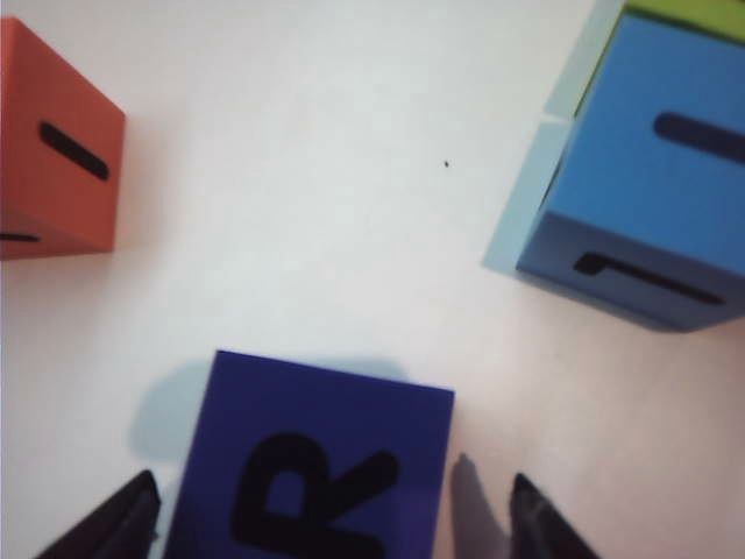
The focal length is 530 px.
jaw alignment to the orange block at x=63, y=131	left 8.3 cm, then up 4.3 cm
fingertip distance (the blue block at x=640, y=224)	8.1 cm
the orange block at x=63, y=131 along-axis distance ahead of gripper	8.9 cm
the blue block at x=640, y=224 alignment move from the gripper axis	right 6.2 cm, then up 3.7 cm
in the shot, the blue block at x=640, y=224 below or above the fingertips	above
